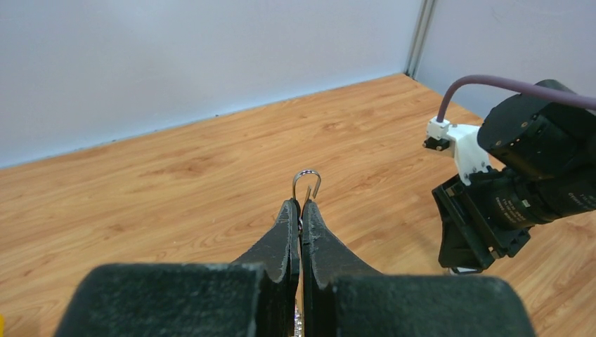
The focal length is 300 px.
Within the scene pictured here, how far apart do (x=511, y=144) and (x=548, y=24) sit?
0.606 metres

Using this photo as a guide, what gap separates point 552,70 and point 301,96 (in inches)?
22.18

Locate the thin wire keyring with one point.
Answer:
[307, 181]

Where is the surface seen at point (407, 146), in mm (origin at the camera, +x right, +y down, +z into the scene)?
(221, -54, 647)

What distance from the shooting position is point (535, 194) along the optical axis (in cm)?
26.7

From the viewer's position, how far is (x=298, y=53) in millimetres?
744

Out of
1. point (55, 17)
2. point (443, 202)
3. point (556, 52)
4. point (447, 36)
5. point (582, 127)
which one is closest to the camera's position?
point (582, 127)

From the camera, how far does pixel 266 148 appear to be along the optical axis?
624 millimetres

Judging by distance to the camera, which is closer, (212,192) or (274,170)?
(212,192)

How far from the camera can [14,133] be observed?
1.817 ft

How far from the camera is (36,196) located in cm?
50.5

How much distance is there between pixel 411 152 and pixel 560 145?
41.4 centimetres

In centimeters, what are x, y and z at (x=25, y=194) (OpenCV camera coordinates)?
(-47.2, 3.9, 51.0)

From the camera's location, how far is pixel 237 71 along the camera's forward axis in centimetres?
69.4

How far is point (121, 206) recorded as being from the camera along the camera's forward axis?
497mm

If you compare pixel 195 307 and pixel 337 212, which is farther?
pixel 337 212

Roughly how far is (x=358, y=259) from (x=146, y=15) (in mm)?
635

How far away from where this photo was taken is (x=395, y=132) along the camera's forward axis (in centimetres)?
68.6
